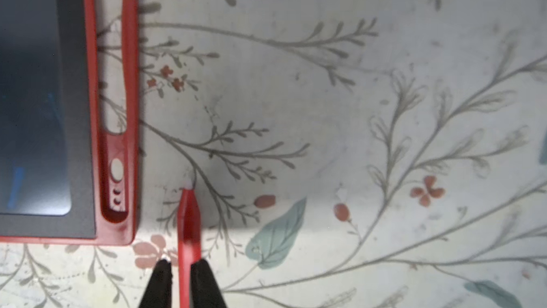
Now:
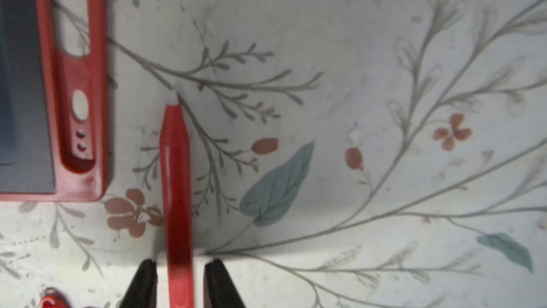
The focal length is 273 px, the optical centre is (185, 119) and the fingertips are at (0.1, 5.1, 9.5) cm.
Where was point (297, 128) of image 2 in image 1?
[291, 187]
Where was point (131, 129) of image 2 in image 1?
[156, 187]
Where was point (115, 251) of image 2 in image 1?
[140, 287]
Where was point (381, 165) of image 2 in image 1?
[366, 218]
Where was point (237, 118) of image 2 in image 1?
[240, 179]
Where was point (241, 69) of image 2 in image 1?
[243, 141]
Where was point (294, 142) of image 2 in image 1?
[289, 198]
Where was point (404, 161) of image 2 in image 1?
[387, 214]
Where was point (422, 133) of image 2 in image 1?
[400, 191]
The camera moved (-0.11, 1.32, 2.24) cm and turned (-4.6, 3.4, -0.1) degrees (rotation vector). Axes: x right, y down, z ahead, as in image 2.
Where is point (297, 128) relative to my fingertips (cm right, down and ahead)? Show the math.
Match in image 1: (291, 187)
Lens distortion: small, but non-square pixels can throw off triangulation
Estimated depth ≈ 8.7 cm
Right of the camera = (x − centre x) × depth / focal length = (297 − 185) × 8.7 / 273 = 3.6 cm
Down from the camera = (y − centre y) × depth / focal length = (128 − 119) × 8.7 / 273 = 0.3 cm
Offset = (right, down, depth) − fingertips = (3.6, 0.3, 8.7) − (0.1, 5.1, 9.5) = (3.5, -4.8, -0.8) cm
Between the fingers? no
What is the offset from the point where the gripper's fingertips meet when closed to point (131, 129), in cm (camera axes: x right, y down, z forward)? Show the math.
Match in image 1: (156, 187)
Lens distortion: small, but non-square pixels can throw off triangulation
Estimated depth ≈ 8.4 cm
Right of the camera = (x − centre x) × depth / focal length = (131 − 185) × 8.4 / 273 = -1.7 cm
Down from the camera = (y − centre y) × depth / focal length = (129 − 119) × 8.4 / 273 = 0.3 cm
Offset = (right, down, depth) − fingertips = (-1.7, 0.3, 8.4) − (0.1, 5.1, 9.5) = (-1.8, -4.8, -1.1) cm
Between the fingers? no
